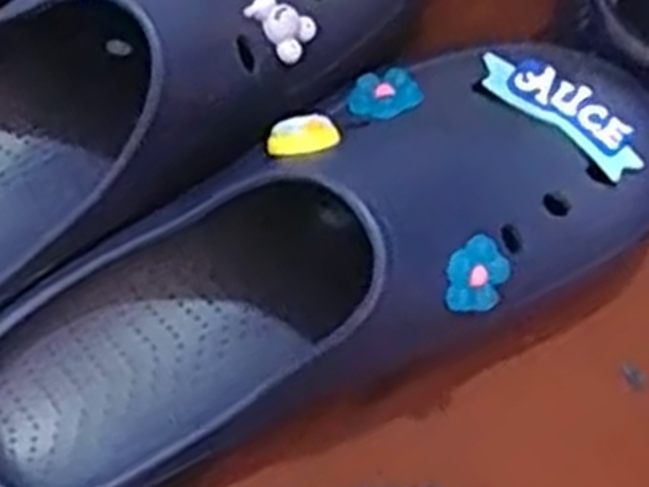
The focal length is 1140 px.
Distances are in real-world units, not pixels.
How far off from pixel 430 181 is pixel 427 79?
0.151 feet

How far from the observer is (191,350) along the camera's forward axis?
414 millimetres

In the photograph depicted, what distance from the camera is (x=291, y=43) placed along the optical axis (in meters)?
0.40

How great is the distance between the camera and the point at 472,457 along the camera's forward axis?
43.8 cm

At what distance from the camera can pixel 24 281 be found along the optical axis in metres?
0.39

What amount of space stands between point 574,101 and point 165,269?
16.1cm

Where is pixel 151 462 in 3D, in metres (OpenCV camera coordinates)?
(-0.058, 0.073, 0.375)

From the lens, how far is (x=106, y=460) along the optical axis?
0.40 metres

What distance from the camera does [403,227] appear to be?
37.8cm

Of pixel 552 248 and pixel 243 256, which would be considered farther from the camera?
pixel 243 256

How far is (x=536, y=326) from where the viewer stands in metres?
0.45

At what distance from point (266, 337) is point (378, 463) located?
0.07 metres

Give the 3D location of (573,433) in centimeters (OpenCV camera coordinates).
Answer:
(9.7, 7.5, 44.5)

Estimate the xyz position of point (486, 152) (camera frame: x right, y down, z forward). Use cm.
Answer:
(5.6, -3.1, 40.1)

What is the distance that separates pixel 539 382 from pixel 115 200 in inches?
7.04

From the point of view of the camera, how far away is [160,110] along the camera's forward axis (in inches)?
14.82

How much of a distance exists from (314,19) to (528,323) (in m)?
0.14

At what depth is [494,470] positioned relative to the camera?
439 mm

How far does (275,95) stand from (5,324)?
0.13 meters
